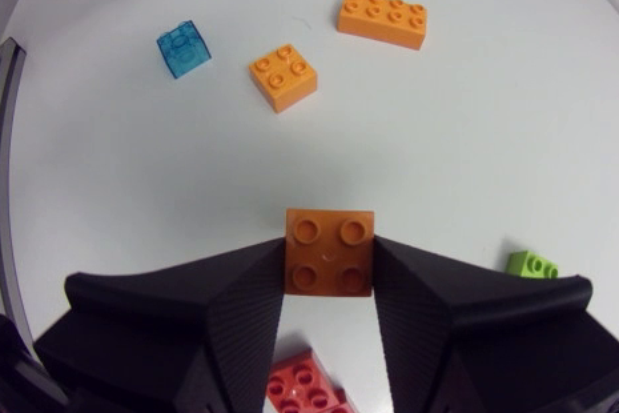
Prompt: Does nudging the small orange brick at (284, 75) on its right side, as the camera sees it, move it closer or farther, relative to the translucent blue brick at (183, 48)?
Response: closer

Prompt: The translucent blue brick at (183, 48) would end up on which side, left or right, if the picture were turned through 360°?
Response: left

